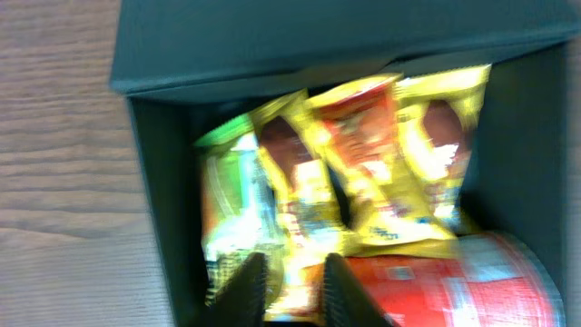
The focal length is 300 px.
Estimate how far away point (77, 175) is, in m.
0.21
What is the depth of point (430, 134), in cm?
17.5
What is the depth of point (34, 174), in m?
0.21
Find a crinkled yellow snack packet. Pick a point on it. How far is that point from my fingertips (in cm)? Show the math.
Where the fingertips would meet: at (289, 267), depth ≈ 9.5 cm
Crinkled yellow snack packet: at (354, 109), depth ≈ 16.7 cm
Ahead = object depth - fingertip depth = 16.7 - 9.5 = 7.2 cm
Right of the fingertips ≈ 3.6 cm
Down from the fingertips ≈ -6.4 cm
Total distance = √(ahead² + right² + down²) = √(7.2² + 3.6² + (-6.4)²) = 10.3 cm
